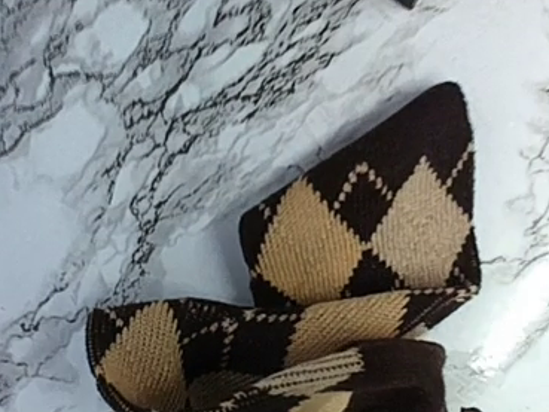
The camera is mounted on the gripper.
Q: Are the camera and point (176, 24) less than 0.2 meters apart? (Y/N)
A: Y
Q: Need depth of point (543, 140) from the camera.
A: around 0.157 meters
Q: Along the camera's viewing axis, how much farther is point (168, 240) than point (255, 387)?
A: around 0.053 meters
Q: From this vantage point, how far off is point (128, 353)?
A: around 0.136 meters
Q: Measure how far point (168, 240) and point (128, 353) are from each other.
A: around 0.048 meters
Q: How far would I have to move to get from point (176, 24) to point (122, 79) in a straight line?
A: around 0.027 meters
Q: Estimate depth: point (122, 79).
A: around 0.170 meters
